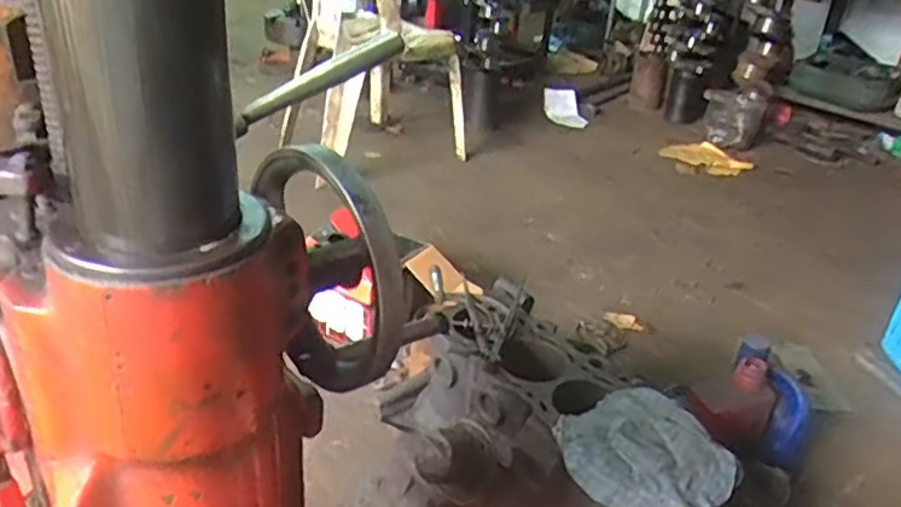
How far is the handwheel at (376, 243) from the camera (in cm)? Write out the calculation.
Endpoints: (305, 143), (360, 387)
Physical span ≈ 15.8 cm
Apparent span = sqrt((360 - 305)^2 + (387 - 143)^2) = 250 px
Focal length ≈ 720 px
Depth = focal length * physical span / apparent span = 720 * 15.8 / 250 = 45.5 cm
